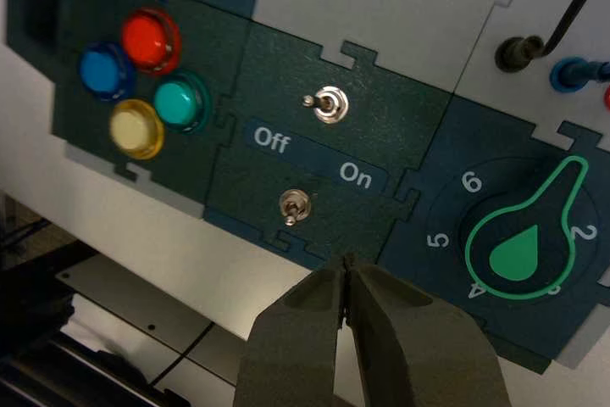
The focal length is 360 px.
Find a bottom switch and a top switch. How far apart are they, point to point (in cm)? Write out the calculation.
Bottom switch: pixel (292, 206), depth ≈ 18.7 cm
Top switch: pixel (330, 103), depth ≈ 16.9 cm
Gap in the image plane ≈ 5.2 cm
Depth gap = 18.7 - 16.9 = 1.8 cm
Distance = √(gap in the image plane² + depth gap²) = √(5.2² + 1.8²) = 5.5 cm
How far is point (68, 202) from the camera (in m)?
0.333
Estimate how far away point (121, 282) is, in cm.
50.1
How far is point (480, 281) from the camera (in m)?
0.154
